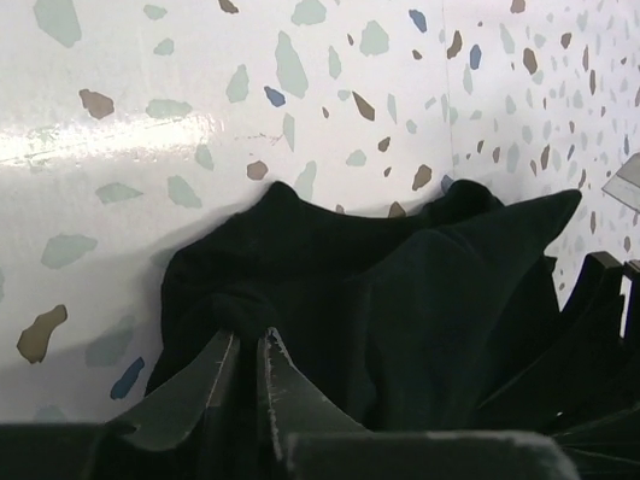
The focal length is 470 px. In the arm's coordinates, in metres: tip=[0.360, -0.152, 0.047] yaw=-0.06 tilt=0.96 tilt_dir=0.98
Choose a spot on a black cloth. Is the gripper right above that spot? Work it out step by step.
Black cloth: pixel (245, 308)
Going straight down, the gripper lands at: (196, 316)
Offset right in the picture ≈ 0.005 m
Offset up in the picture ≈ 0.006 m
Picture right, in the arm's axes = (cos(yaw), sin(yaw)) = (cos(-0.06), sin(-0.06)) = (0.998, -0.060)
Picture up, in the arm's axes = (-sin(yaw), cos(yaw)) = (0.060, 0.998)
Move = offset right · picture right + offset up · picture up = 0.005 · (0.998, -0.060) + 0.006 · (0.060, 0.998) = (0.005, 0.006) m
Target = tip + move = (0.360, -0.152) + (0.005, 0.006) = (0.365, -0.146) m
Length of the move = √(0.005² + 0.006²) = 0.008 m
Lined up (within 0.02 m)? 0.008 < 0.02, so yes
